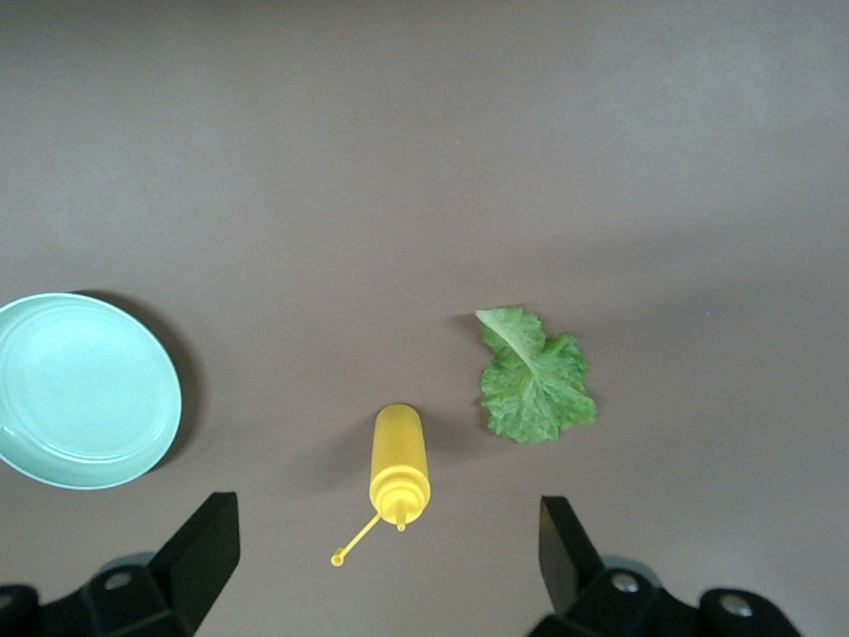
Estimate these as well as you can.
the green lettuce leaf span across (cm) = 10.9
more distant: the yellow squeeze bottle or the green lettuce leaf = green lettuce leaf
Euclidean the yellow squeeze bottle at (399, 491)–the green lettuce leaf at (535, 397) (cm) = 19.2
